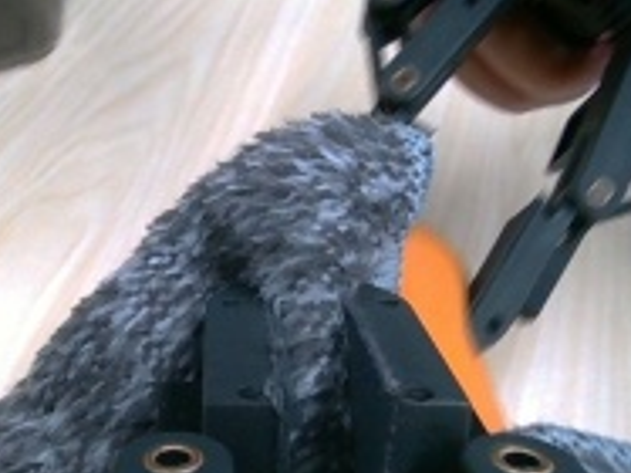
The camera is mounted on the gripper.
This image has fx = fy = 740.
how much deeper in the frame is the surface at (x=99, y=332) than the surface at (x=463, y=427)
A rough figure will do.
2 cm

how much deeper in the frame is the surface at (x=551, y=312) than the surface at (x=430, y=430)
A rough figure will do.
23 cm

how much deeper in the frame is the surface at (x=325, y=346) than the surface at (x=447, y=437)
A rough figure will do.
2 cm

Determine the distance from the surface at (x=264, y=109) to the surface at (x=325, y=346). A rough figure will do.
27 cm

